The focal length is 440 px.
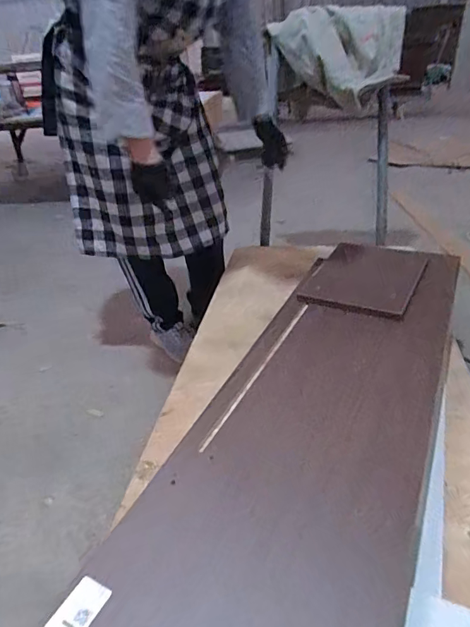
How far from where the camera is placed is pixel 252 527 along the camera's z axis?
525mm

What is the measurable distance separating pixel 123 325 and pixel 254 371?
2.602ft

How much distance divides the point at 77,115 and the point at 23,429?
31.06 inches

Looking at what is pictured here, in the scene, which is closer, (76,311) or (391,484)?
(391,484)

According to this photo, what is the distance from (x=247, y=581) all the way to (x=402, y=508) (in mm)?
213

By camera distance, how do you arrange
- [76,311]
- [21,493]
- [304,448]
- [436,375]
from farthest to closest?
[76,311]
[21,493]
[436,375]
[304,448]

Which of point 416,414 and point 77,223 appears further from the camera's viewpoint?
point 77,223

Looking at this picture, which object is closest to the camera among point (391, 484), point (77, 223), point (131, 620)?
point (131, 620)

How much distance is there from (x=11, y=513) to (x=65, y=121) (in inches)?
35.44

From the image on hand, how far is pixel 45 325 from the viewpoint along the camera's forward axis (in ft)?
4.954

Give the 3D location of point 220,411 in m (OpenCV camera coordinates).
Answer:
(-0.023, 0.159, 0.716)

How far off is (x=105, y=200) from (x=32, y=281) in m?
0.855

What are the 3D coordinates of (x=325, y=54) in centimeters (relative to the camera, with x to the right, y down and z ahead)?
(30.0, -85.9, 146.5)

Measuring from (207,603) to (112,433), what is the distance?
0.700 metres

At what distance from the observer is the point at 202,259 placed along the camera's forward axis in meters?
1.404

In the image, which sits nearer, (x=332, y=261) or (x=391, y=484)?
(x=391, y=484)

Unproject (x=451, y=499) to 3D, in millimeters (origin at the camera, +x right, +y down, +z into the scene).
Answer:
(315, 271, 644)

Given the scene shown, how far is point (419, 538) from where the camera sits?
54.6cm

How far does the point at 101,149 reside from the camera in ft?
3.442

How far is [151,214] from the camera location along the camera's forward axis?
113.5cm

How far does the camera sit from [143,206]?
1124mm

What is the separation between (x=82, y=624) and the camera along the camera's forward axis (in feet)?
1.484

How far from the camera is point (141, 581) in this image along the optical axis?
482 mm
